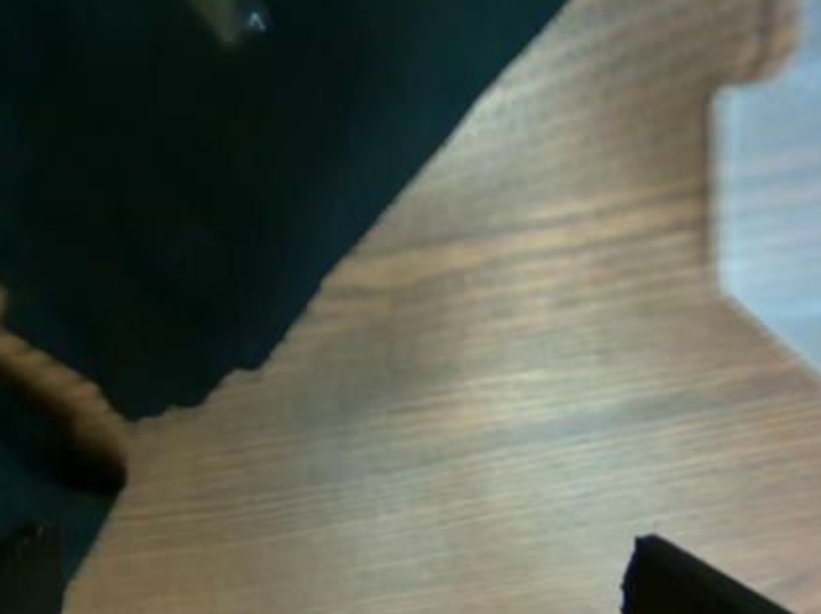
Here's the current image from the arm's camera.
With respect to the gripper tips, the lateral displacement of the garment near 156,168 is 2 in left.
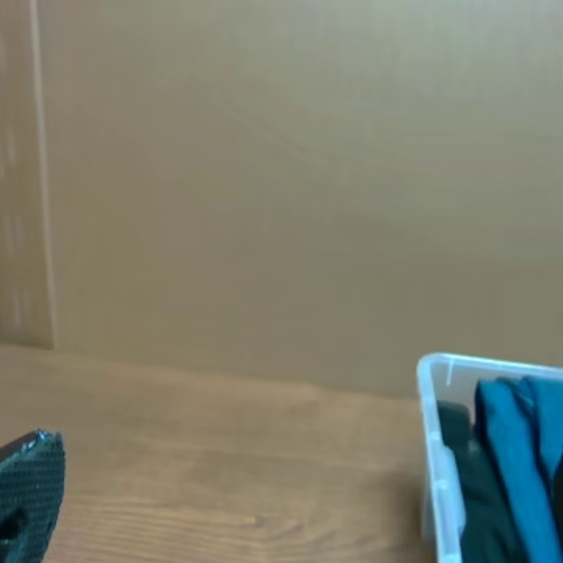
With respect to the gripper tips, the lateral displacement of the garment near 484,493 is 5 in right.
